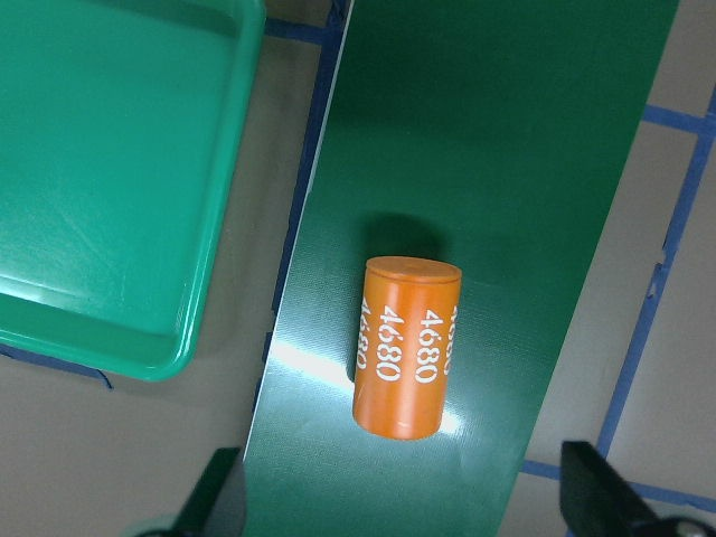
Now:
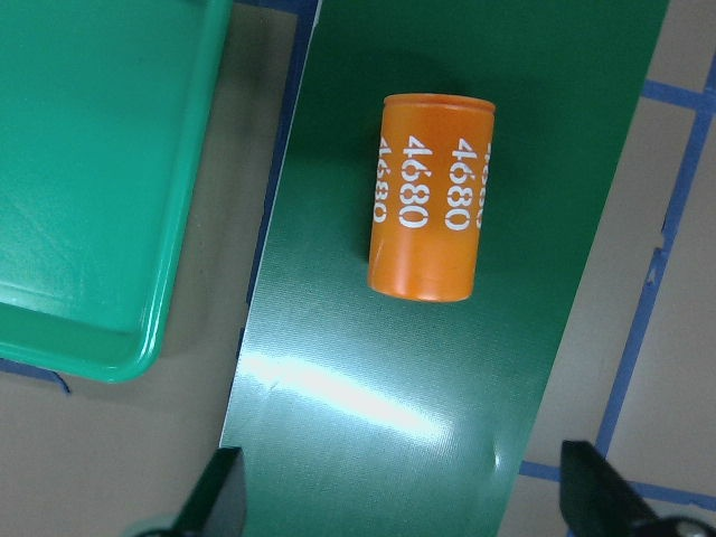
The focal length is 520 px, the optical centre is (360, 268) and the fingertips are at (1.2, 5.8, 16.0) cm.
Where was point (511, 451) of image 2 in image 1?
[509, 459]
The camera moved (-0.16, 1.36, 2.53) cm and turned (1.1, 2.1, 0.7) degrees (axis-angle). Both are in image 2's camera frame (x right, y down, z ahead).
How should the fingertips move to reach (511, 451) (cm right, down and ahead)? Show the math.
Same point in image 1: (509, 459)
Lens distortion: small, but there's too little parallax to triangulate reliably
Depth ≈ 26.3 cm
Right of the camera = (x − centre x) × depth ÷ focal length = (511 − 360) × 26.3 ÷ 520 = 7.6 cm
Down from the camera = (y − centre y) × depth ÷ focal length = (451 − 268) × 26.3 ÷ 520 = 9.3 cm
From the fingertips = (right, down, depth) − fingertips = (7.6, 9.3, 26.3) − (1.2, 5.8, 16.0) = (6.4, 3.5, 10.3) cm
Between the fingers? no
